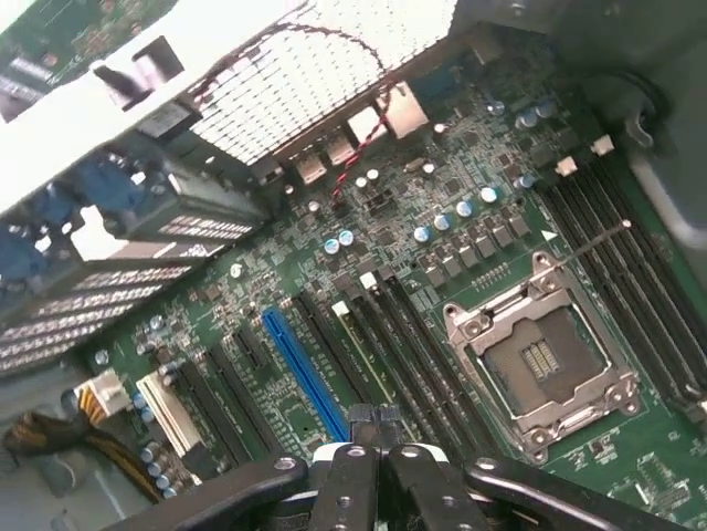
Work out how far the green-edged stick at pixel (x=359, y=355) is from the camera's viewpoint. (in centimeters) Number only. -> 25
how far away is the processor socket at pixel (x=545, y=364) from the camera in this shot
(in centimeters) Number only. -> 24
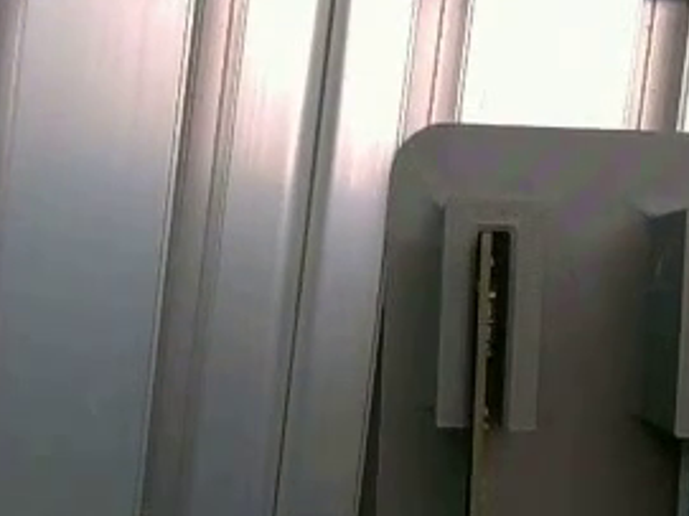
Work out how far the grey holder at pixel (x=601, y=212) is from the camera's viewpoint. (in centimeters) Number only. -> 17
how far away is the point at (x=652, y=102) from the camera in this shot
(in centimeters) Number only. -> 18
